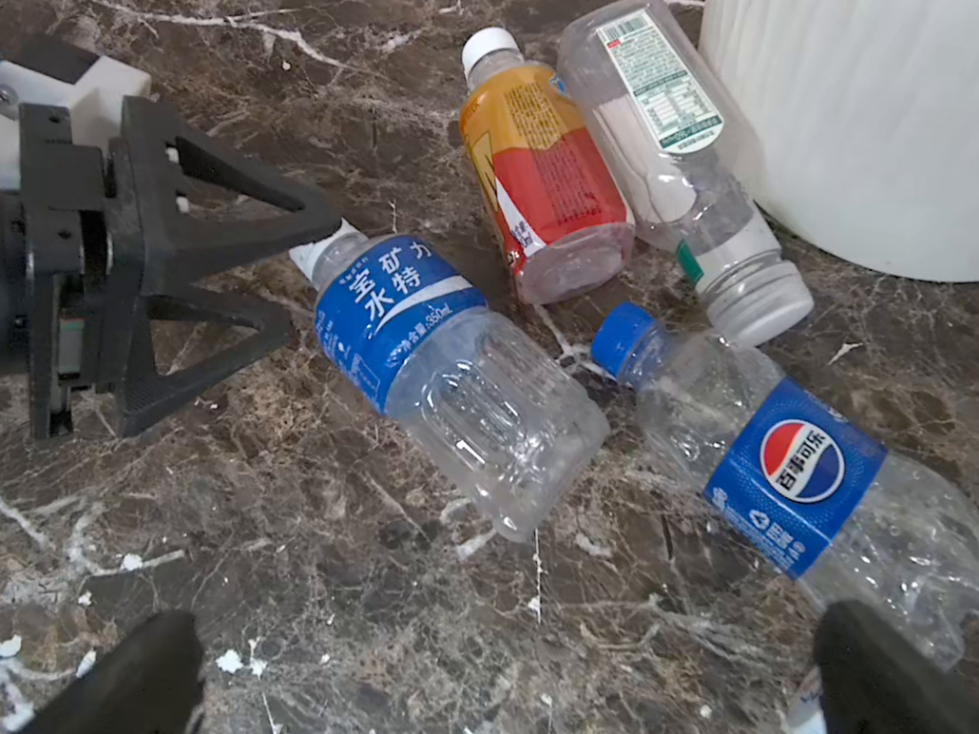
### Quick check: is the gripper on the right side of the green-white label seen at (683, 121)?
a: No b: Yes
a: No

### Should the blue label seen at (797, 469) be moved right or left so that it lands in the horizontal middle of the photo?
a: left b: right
a: left

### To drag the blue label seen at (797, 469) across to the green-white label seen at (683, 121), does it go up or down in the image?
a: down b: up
b: up

